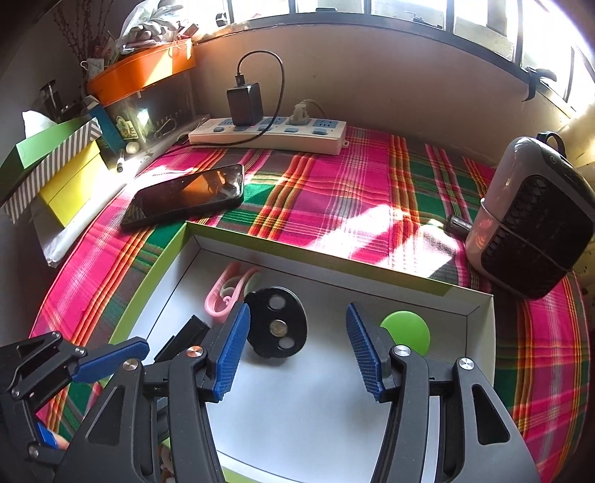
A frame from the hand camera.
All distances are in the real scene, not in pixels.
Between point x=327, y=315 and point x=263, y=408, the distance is 7.6 cm.
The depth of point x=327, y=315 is 15.1 cm.
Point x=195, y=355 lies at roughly 7.3 cm from the camera.
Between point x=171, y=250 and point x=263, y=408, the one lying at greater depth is point x=171, y=250.
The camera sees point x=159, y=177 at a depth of 28.5 cm.
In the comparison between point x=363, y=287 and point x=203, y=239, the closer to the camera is point x=363, y=287.
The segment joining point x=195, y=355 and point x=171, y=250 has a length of 11.0 cm.
